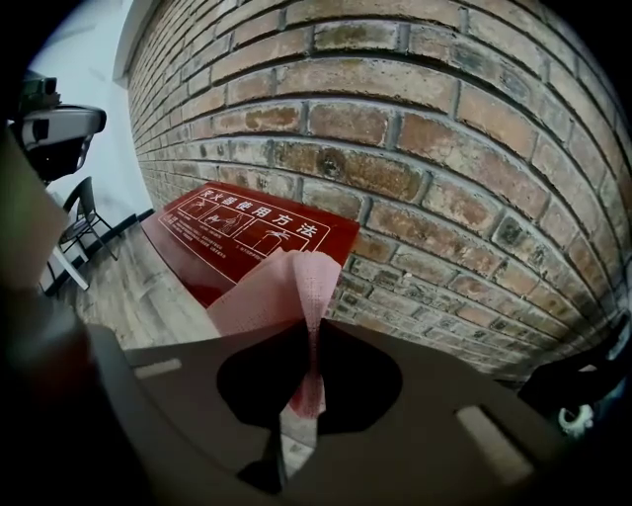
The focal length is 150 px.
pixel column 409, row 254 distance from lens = 22 cm
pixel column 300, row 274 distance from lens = 11 cm
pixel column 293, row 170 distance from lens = 23 cm
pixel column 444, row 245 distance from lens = 18 cm
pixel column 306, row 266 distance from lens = 11 cm
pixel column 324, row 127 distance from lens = 17 cm
